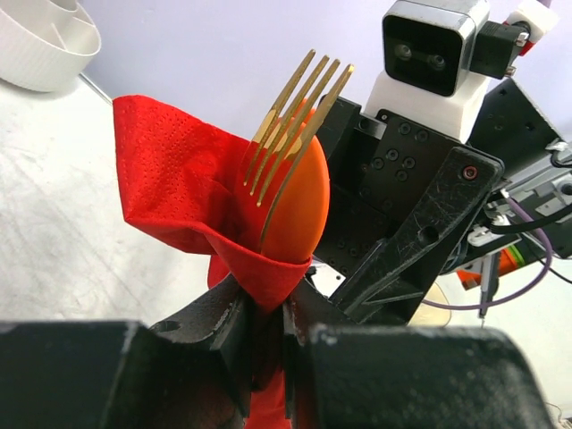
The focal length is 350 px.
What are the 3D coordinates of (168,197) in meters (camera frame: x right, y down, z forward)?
(-0.033, -0.006, 0.100)

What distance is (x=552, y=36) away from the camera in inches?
22.39

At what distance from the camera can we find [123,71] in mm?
624

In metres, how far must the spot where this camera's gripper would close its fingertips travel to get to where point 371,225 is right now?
0.076

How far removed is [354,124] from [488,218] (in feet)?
0.525

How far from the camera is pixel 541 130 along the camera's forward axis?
206 mm

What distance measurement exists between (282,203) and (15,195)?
408mm

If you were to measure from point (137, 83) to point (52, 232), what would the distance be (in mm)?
359

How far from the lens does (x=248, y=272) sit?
0.301 ft

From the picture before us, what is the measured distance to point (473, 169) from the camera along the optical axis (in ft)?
0.515

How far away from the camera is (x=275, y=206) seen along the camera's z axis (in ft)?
0.306

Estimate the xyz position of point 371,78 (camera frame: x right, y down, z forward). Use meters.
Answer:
(0.154, -0.248, 0.619)

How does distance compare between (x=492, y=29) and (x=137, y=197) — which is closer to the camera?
(x=137, y=197)

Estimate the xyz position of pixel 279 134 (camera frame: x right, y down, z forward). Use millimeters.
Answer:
(-1, -23, 96)

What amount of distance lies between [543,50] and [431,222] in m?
0.625

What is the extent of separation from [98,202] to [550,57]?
753 mm

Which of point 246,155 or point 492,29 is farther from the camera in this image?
point 492,29

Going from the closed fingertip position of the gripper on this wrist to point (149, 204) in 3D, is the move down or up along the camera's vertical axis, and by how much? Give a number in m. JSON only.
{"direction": "up", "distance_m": 0.021}

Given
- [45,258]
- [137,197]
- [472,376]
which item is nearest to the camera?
[472,376]

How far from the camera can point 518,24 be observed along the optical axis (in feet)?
0.520

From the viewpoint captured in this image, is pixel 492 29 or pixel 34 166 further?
pixel 34 166

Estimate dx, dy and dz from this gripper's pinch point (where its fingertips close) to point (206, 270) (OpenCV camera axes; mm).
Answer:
(-121, 67, 423)

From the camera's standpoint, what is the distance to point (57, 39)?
1.418 ft

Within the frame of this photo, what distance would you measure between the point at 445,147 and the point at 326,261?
0.097 meters

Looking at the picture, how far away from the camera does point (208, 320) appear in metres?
0.077

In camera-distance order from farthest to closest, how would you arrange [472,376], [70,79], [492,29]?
[70,79] → [492,29] → [472,376]

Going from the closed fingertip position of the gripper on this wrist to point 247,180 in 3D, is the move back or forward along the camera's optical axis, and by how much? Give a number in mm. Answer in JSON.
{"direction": "back", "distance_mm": 41}
